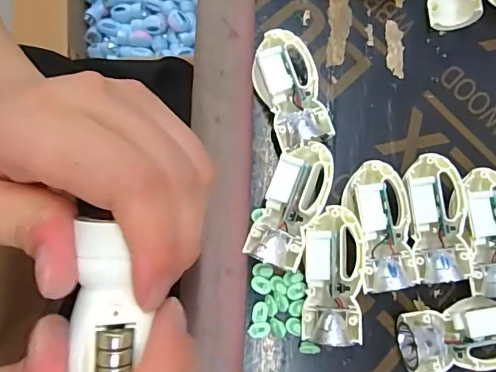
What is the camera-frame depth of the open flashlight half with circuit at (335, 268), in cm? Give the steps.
Edge pixels: (333, 205), (331, 348)
Real size across the view: about 7.3 cm
Size in pixels = sqrt((333 - 331)^2 + (348 - 205)^2) = 143 px
Focal length: about 450 px
Depth = focal length * real size / size in pixels = 450 * 7.3 / 143 = 23.0 cm
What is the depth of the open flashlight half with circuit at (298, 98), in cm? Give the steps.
Edge pixels: (270, 30), (304, 144)
Real size across the view: about 6.5 cm
Size in pixels = sqrt((304 - 270)^2 + (144 - 30)^2) = 119 px
Depth = focal length * real size / size in pixels = 450 * 6.5 / 119 = 24.6 cm
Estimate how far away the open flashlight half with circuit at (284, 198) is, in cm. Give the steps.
Edge pixels: (319, 141), (265, 264)
Real size across the view: about 7.0 cm
Size in pixels = sqrt((319 - 265)^2 + (264 - 141)^2) = 134 px
Depth = focal length * real size / size in pixels = 450 * 7.0 / 134 = 23.5 cm
